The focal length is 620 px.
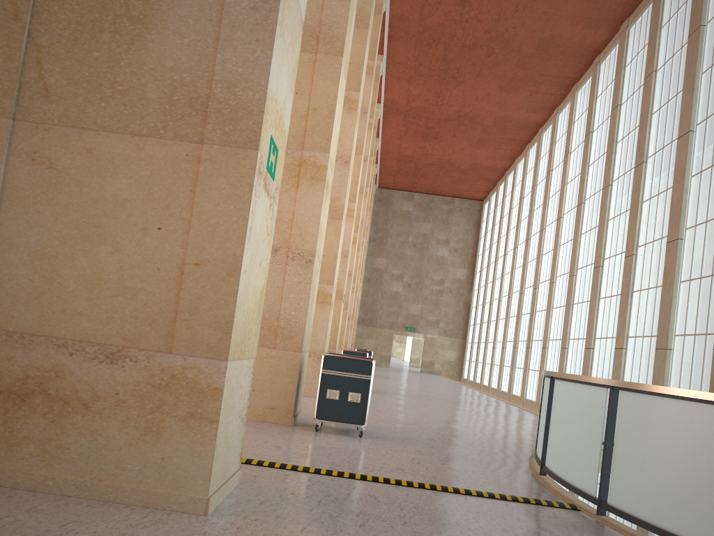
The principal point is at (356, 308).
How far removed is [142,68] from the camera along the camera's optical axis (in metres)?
6.12

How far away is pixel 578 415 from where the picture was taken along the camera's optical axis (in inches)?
350

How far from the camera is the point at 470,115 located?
130 ft

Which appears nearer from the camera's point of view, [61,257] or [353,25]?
[61,257]

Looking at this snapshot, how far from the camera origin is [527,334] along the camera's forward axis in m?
37.1

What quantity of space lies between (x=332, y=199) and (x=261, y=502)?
45.8 ft

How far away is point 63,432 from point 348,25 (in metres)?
10.5

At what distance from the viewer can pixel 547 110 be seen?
123 feet

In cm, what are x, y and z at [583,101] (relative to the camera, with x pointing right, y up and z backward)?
(1173, 1069, -3189)

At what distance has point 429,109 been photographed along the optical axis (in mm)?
39645

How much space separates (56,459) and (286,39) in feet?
16.0

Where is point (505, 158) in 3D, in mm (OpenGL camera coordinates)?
(11268, 11429, -46925)

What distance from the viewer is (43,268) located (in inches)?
237

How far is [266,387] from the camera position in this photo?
12.4m

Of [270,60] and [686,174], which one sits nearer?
[270,60]

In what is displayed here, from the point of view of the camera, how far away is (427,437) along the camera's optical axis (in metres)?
13.3

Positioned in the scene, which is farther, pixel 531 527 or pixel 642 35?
pixel 642 35

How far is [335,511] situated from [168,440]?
191 cm

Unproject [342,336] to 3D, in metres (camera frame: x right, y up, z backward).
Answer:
(-0.75, -1.48, -32.27)

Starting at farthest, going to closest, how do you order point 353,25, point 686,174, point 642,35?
1. point 642,35
2. point 686,174
3. point 353,25

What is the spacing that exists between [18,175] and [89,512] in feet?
10.9

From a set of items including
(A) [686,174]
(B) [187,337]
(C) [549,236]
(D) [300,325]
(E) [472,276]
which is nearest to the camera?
(B) [187,337]

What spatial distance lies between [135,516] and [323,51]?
1036cm
